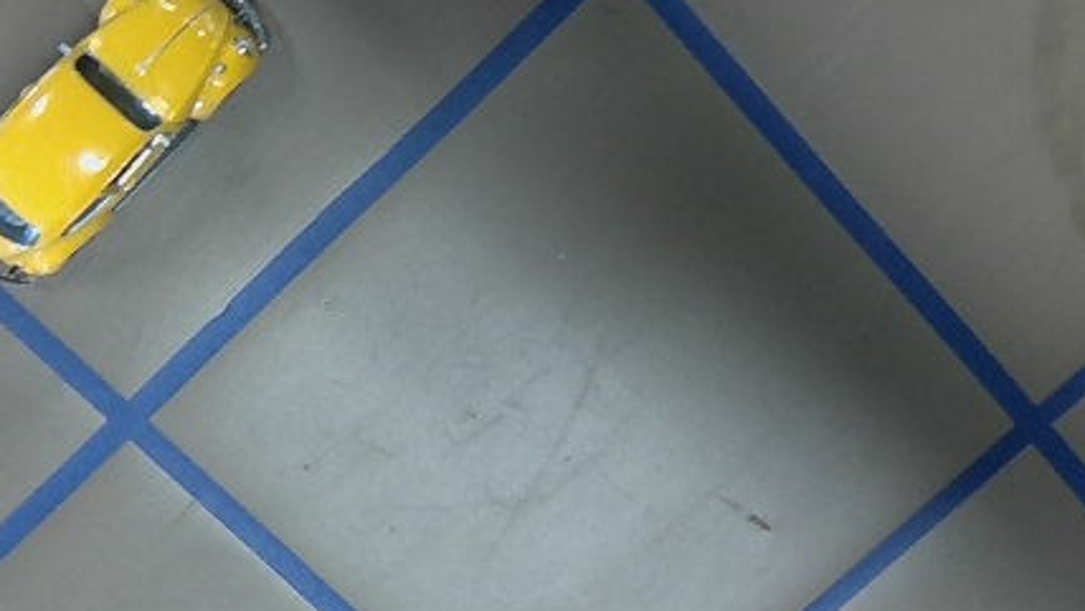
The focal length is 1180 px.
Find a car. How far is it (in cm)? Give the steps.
Pixel: (102, 115)
Edges: (50, 67), (156, 169)
Size in the image = √((156 − 50)² + (169 − 67)²) = 147 px
Real size ≈ 4.5 cm
Distance from the camera = focal length × real size ÷ size in the image = 1180 × 4.5 ÷ 147 = 36.1 cm
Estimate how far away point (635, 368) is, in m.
0.43
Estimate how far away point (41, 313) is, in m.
0.41
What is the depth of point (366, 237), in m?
0.41
